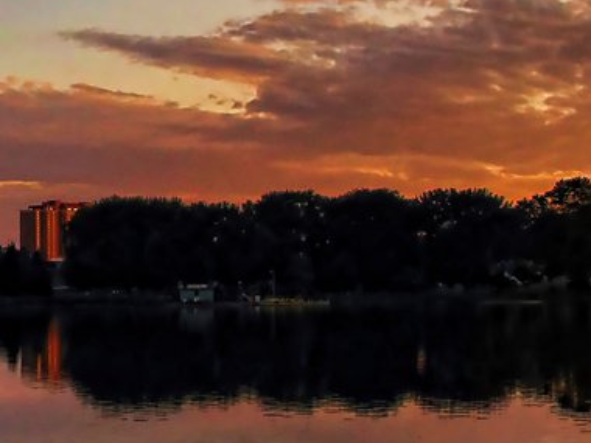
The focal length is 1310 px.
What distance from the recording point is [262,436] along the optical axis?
33.0 m

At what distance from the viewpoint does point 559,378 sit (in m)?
48.7

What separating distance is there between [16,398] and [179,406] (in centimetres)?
726

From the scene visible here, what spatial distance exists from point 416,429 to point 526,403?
7.22 metres

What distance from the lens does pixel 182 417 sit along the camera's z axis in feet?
122

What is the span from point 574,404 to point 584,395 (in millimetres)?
2954

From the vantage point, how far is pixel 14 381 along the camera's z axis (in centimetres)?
5138

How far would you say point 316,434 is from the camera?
33525mm

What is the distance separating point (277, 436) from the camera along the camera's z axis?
3305 centimetres

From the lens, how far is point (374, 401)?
41721mm

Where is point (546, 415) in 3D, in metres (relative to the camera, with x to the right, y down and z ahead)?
(7.07, 5.49, 36.98)

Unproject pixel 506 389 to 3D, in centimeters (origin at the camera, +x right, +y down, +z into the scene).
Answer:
(718, 574, 4474)

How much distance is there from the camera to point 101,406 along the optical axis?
134 feet

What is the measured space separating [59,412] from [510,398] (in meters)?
14.2

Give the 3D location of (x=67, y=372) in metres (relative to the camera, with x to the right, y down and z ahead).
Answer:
(-9.77, 6.47, 55.59)

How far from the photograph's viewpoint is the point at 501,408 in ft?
128
